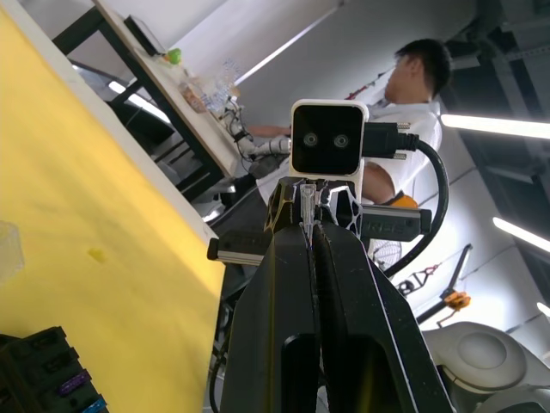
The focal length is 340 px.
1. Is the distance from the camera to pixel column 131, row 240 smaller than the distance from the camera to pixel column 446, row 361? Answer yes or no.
No.
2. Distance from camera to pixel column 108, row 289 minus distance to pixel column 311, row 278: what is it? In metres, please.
Roughly 0.25m.
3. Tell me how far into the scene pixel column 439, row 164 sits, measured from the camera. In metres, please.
Roughly 0.20m.
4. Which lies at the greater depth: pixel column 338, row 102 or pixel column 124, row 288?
Pixel column 124, row 288.
